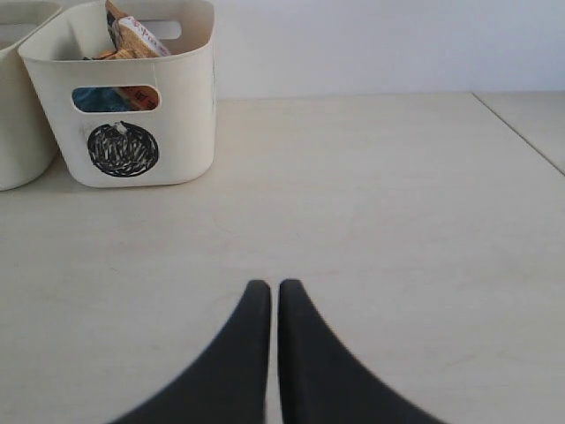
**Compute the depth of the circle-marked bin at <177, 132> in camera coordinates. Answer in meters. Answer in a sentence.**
From where the picture was taken, the circle-marked bin at <177, 132> is about 0.438 m away.

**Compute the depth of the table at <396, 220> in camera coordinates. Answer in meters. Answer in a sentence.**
From where the picture was taken, the table at <396, 220> is about 0.429 m away.

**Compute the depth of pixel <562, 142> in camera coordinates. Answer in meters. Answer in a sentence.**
From where the picture was taken, pixel <562, 142> is about 0.554 m away.

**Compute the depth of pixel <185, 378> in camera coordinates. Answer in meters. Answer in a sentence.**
From where the picture was taken, pixel <185, 378> is about 0.071 m away.

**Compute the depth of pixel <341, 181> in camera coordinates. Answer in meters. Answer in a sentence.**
From where the picture was taken, pixel <341, 181> is about 0.487 m away.

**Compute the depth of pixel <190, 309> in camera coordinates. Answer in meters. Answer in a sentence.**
From where the picture was taken, pixel <190, 309> is about 0.341 m away.

